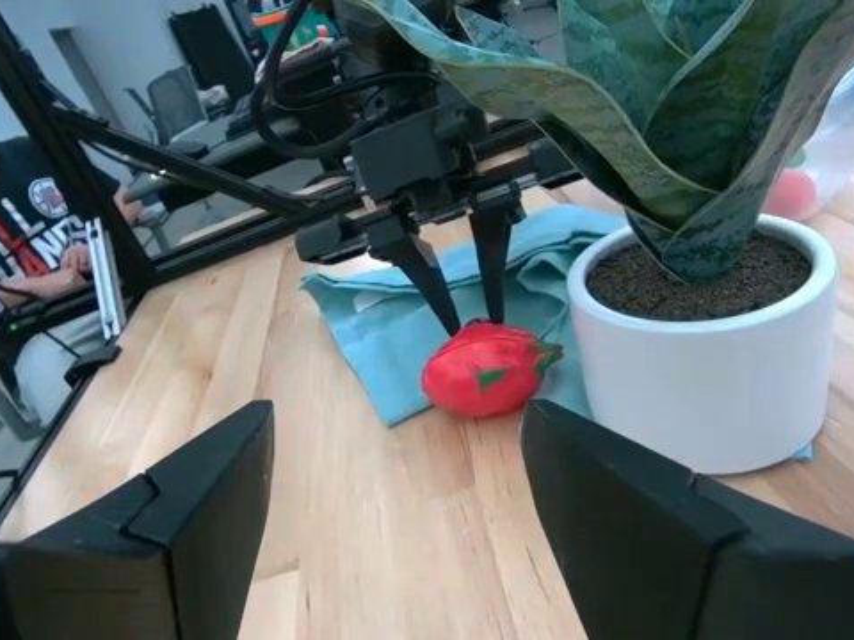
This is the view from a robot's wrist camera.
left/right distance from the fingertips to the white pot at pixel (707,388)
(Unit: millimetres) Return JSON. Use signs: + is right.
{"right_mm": 122}
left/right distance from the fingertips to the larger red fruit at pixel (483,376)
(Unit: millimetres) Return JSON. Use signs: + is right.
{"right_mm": 57}
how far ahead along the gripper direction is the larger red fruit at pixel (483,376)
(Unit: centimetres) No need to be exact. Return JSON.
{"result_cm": 17}
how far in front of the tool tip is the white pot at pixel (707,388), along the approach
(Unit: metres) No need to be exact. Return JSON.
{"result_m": 0.10}
